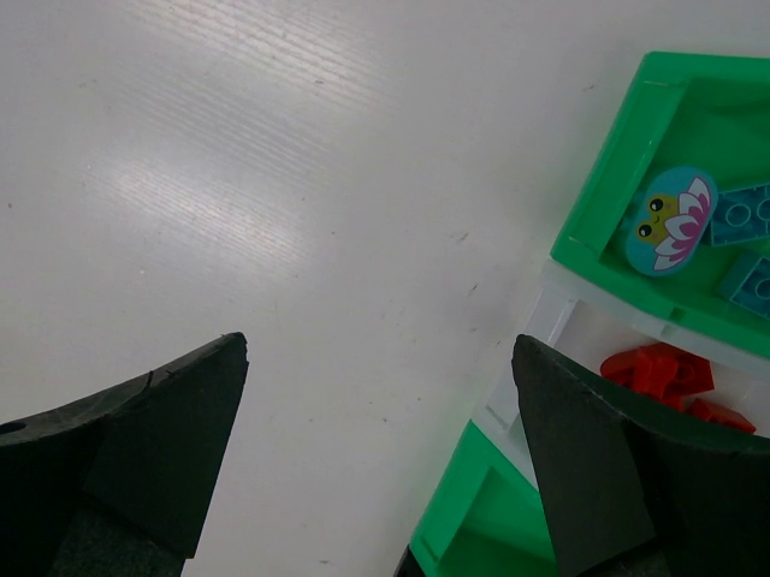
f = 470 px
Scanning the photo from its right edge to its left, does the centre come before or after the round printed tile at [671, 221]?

After

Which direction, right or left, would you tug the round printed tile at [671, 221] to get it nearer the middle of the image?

Left

